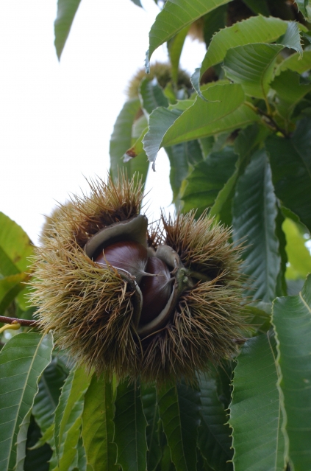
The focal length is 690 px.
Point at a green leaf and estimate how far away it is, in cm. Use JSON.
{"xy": [258, 227], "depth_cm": 35.4}
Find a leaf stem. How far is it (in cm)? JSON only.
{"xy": [269, 119], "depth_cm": 36.4}
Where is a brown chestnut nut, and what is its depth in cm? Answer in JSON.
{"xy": [155, 290], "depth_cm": 28.2}
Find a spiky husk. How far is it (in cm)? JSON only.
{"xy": [109, 295], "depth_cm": 27.1}
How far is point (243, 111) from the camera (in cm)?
35.1
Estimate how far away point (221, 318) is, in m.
0.275
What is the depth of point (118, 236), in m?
0.293
